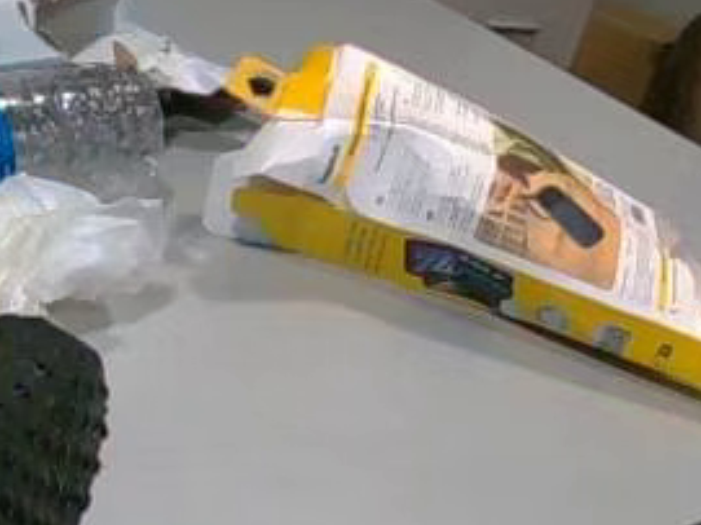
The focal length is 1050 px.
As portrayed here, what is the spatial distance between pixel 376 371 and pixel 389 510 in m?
0.067

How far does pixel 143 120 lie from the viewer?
1.238 ft

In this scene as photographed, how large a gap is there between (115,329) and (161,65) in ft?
0.497

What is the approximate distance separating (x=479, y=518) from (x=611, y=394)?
0.101 meters

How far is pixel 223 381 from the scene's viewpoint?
312 millimetres

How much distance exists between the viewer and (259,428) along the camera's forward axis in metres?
0.297

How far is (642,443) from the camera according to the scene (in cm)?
34.4

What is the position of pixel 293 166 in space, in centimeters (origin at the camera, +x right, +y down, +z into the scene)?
(-1.9, -3.3, 36.2)

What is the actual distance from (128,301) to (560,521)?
5.91 inches

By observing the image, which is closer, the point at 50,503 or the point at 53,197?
the point at 50,503

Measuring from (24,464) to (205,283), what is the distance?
0.924 feet

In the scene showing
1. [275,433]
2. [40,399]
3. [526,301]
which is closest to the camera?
[40,399]

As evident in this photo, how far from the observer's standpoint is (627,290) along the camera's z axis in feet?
1.226

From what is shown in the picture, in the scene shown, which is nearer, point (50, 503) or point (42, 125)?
point (50, 503)

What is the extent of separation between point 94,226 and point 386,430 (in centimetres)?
10.4

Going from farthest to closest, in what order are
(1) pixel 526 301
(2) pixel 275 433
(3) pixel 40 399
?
(1) pixel 526 301 → (2) pixel 275 433 → (3) pixel 40 399

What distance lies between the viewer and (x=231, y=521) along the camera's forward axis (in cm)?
26.0

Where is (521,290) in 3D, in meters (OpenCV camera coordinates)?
(0.062, 0.010, 0.379)

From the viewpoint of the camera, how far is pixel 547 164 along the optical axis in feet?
1.335

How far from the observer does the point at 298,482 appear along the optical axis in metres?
0.280

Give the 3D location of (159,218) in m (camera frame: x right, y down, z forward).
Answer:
(-0.056, -0.013, 0.311)

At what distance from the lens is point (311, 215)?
0.381m
